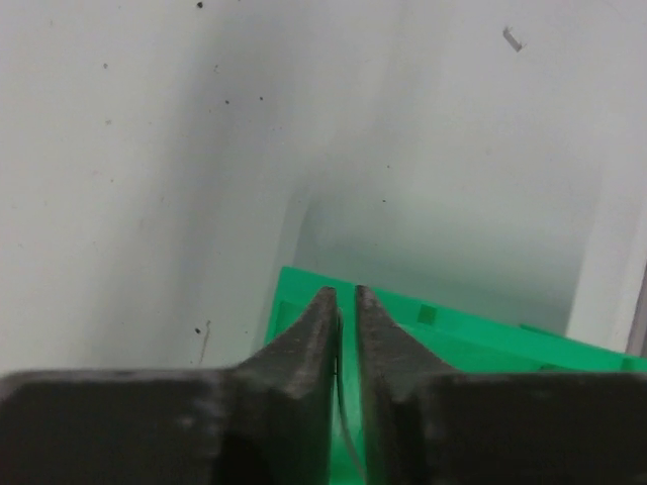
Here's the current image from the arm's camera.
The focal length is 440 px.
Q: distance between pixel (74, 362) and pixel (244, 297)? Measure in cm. about 9.0 centimetres
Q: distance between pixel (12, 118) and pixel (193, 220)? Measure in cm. about 10.1 centimetres
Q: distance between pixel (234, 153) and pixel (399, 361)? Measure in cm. about 17.9 centimetres
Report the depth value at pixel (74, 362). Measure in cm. about 22.5 centimetres
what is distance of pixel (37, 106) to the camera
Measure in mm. about 225 millimetres
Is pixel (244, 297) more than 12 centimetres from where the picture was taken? yes
